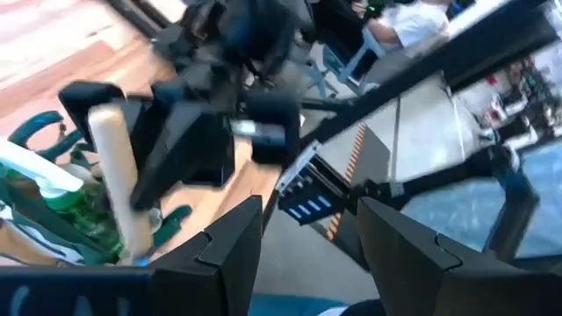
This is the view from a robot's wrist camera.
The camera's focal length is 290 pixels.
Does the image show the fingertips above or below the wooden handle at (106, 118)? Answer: below
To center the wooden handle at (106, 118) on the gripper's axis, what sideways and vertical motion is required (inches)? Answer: left by 4.1, up by 1.0
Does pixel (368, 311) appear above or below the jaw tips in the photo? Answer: below
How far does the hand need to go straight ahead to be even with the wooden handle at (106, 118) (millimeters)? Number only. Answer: 51
